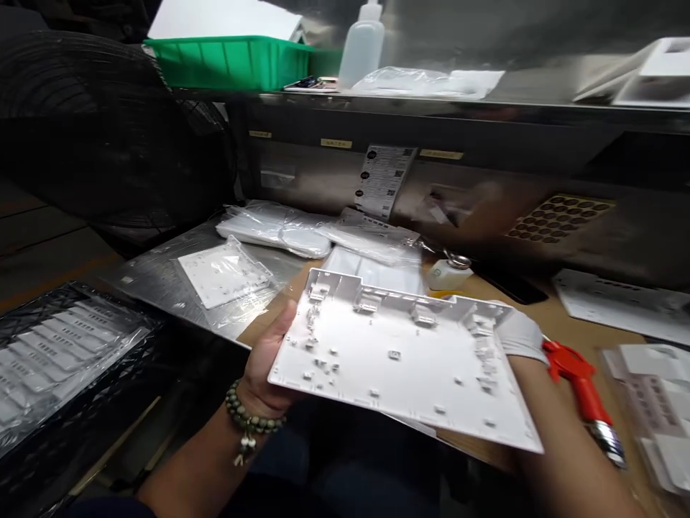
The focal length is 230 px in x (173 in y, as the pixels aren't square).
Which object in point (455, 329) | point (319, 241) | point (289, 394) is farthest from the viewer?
point (319, 241)

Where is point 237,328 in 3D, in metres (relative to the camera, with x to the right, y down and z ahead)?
(-0.197, 0.168, 0.381)

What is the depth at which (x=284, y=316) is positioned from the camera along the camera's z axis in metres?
0.226

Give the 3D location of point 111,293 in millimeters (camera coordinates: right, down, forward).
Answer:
(-652, 130, 513)

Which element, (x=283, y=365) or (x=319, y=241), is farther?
(x=319, y=241)

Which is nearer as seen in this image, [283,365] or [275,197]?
[283,365]

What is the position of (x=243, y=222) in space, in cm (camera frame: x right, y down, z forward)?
(-27.6, -13.2, 57.0)

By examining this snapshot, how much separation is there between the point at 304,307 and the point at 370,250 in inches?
13.10

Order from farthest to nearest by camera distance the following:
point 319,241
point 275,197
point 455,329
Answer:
point 275,197 > point 319,241 > point 455,329

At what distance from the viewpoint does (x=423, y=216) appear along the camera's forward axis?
61.9 cm

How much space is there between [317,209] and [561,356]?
63.9 cm

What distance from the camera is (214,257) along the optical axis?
1.677ft

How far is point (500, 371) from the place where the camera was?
0.843 feet

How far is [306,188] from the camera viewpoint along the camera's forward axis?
2.254ft

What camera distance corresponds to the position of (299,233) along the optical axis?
1.882 ft

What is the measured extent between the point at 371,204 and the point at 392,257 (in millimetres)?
180

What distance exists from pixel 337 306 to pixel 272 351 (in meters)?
0.099

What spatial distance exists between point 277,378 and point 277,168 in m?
0.659

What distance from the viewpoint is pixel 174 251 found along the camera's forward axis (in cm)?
51.8

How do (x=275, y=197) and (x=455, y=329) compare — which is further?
(x=275, y=197)

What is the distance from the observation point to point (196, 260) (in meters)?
0.498

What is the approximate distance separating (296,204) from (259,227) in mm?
166

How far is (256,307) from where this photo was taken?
41.7 cm
